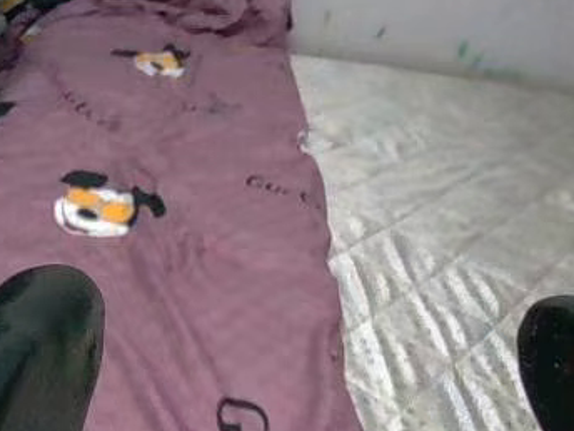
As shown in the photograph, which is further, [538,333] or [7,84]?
[7,84]

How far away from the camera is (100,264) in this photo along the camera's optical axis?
636mm

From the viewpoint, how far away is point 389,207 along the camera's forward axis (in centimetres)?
88.7

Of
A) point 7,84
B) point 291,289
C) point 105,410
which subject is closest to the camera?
point 105,410

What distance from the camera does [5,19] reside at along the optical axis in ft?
3.977

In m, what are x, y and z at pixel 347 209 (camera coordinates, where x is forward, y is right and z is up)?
(0.862, 0.076, 0.006)

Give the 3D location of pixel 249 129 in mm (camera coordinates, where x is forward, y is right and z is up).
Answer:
(950, -53, 117)

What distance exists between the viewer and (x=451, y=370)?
629 millimetres

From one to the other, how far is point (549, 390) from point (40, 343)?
6.8 cm

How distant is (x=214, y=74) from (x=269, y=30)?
0.202 meters

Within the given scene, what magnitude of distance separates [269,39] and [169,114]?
1.251ft

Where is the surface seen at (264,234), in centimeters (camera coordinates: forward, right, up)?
(72.5, -2.5, -2.1)

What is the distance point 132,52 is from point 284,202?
47.2cm

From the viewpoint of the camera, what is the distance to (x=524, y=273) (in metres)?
0.808

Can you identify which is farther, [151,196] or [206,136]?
[206,136]

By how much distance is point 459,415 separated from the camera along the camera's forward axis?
22.80 inches

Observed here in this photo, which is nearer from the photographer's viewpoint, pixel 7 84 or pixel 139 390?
pixel 139 390

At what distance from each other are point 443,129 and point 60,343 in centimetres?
113.8

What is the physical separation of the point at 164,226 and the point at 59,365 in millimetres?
642

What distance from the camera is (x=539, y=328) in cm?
9.8

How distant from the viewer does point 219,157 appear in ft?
2.831

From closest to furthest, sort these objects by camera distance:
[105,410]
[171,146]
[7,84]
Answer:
[105,410] → [171,146] → [7,84]

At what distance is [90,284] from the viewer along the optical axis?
0.099 meters
